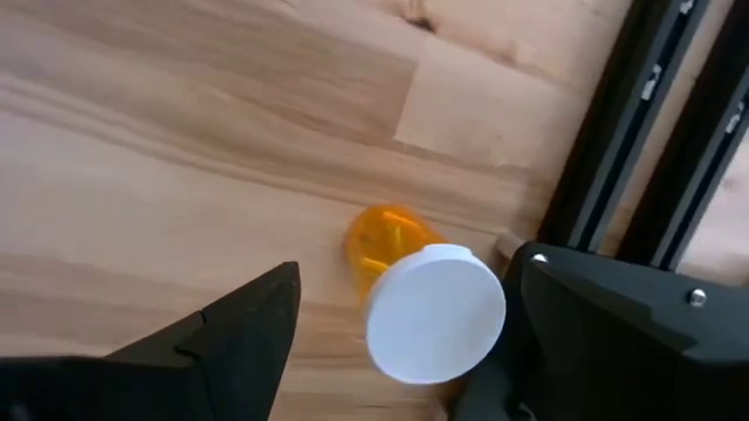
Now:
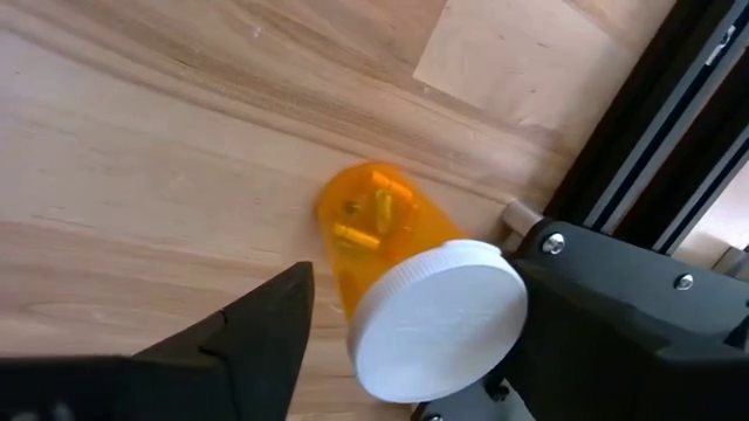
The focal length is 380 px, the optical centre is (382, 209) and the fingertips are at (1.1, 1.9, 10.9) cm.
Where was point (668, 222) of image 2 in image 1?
[658, 241]
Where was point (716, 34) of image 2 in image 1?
[643, 74]
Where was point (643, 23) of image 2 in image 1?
[585, 73]
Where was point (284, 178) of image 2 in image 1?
[312, 227]
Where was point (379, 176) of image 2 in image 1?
[389, 213]
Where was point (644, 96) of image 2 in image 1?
[598, 130]
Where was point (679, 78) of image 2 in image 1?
[621, 113]
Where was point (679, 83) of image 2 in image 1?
[622, 116]
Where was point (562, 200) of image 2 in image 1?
[547, 227]
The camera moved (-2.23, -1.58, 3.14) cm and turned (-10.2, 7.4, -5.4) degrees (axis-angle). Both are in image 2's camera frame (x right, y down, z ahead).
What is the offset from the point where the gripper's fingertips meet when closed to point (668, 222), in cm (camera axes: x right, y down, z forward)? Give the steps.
In image 1: (658, 241)
Lens distortion: small
Corrected for the turn = (658, 241) rotated by (10.2, -7.4, 5.4) degrees = (587, 195)
Shift in x = 587 - 668 = -81 px
Pixels from centre = 587 - 382 = 205 px
Depth = (focal length · move right - pixels from centre · move ahead) / shift = (380 · (-2.23) - 205 · 3.14) / (-81) = (-847.4 - 643.7) / (-81) = -1491.1 / (-81) = 18.4 cm
Right of the camera ≈ 14.1 cm
Down from the camera ≈ 0.6 cm
Offset = (right, down, depth) - fingertips = (14.1, 0.6, 18.4) - (1.1, 1.9, 10.9) = (13.0, -1.3, 7.5) cm
If I closed now, would that point be between the fingertips? no
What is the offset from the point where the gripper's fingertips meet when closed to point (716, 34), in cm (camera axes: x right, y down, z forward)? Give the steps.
In image 1: (643, 74)
Lens distortion: small
Corrected for the turn = (643, 74) rotated by (10.2, -7.4, 5.4) degrees = (606, 30)
Shift in x = 606 - 716 = -110 px
Pixels from centre = 606 - 382 = 224 px
Depth = (focal length · move right - pixels from centre · move ahead) / shift = (380 · (-2.23) - 224 · 3.14) / (-110) = (-847.4 - 703.36) / (-110) = -1550.76 / (-110) = 14.1 cm
Right of the camera ≈ 12.6 cm
Down from the camera ≈ -6.6 cm
Offset = (right, down, depth) - fingertips = (12.6, -6.6, 14.1) - (1.1, 1.9, 10.9) = (11.5, -8.5, 3.2) cm
If I closed now, would that point be between the fingertips? no
